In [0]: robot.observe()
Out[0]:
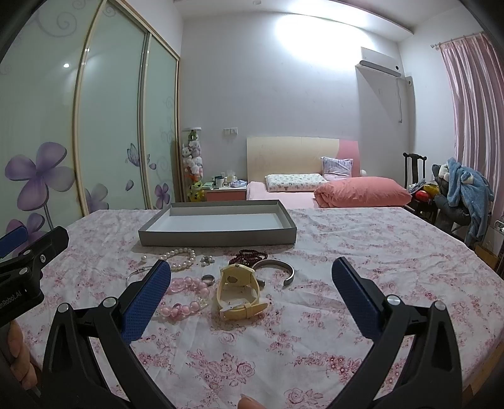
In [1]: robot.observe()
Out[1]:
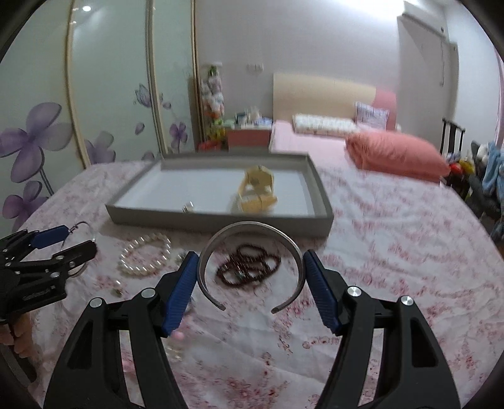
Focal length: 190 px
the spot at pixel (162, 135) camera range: 1.43 meters
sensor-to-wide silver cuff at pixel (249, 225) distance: 0.13 meters
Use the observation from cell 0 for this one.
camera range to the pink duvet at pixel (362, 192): 1.18 meters
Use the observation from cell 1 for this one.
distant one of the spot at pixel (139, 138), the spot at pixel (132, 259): the spot at pixel (139, 138)
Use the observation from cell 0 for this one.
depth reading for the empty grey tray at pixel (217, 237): 0.36 meters
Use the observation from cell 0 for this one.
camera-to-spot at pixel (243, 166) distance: 2.37 meters
